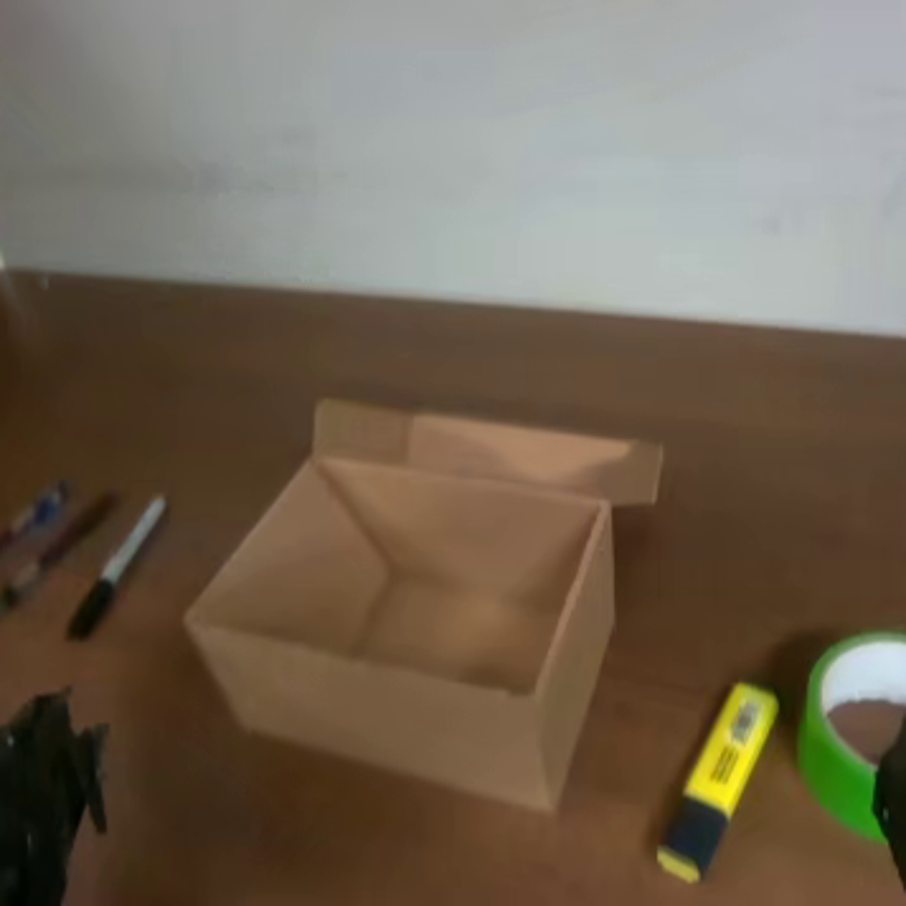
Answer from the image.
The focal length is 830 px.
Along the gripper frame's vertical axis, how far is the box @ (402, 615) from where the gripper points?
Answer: 25 centimetres down.
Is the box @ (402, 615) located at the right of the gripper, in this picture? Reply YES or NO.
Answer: NO.
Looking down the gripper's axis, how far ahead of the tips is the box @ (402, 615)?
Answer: About 37 centimetres.
